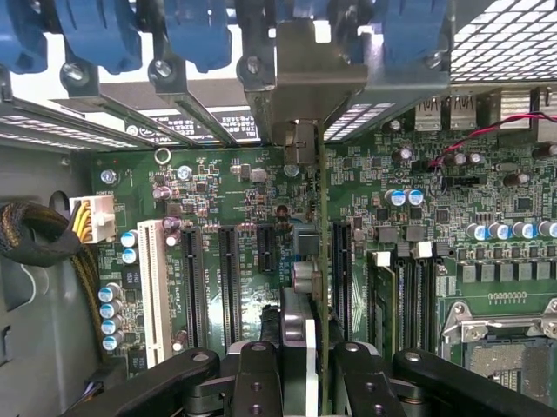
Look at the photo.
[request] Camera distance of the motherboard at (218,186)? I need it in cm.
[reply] 18.7 cm
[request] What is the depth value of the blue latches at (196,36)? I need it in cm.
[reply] 6.6 cm
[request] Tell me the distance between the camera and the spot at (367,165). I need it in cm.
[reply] 18.7 cm
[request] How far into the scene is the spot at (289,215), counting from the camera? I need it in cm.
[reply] 18.9 cm
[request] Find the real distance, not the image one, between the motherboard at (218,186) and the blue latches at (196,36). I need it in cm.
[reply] 12.4 cm
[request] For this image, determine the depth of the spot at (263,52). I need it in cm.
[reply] 7.7 cm
